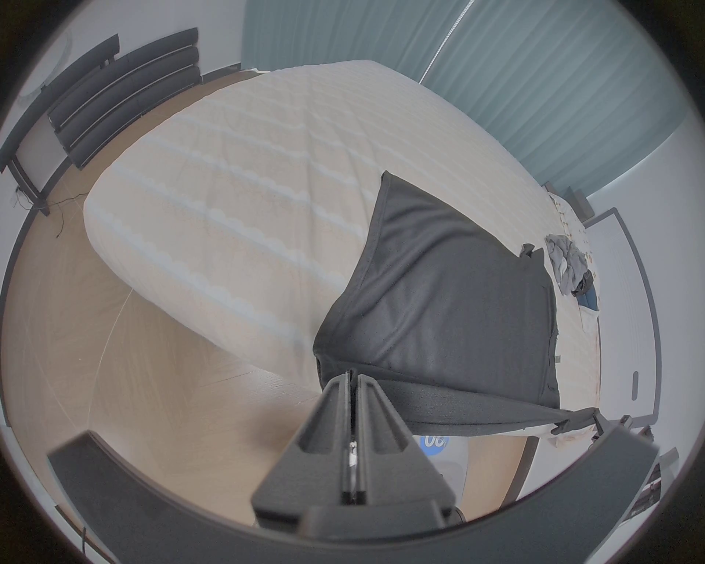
**What's the depth of pixel x=318, y=289 in this frame? Round it. Reply in plain English.**
8 inches or so.

**how far apart pixel x=228, y=321 and pixel x=318, y=289
Round it. Reply in plain English.**
It comes to 4 inches.

**How far does pixel x=482, y=160 lie from the point of view of this shot? Round it. Reply in plain English.**
It's roughly 21 inches from the lens.

**How far does pixel x=376, y=322 lie from the point of view of this shot? Round it. Reply in plain English.**
8 inches from the camera.

**am i right that pixel x=187, y=230 is further from camera than pixel x=436, y=174
Answer yes or no.**
No

**What's nearer the camera in this picture, pixel x=441, y=314 or pixel x=228, y=321? Reply in plain English.**
It's pixel x=228, y=321.

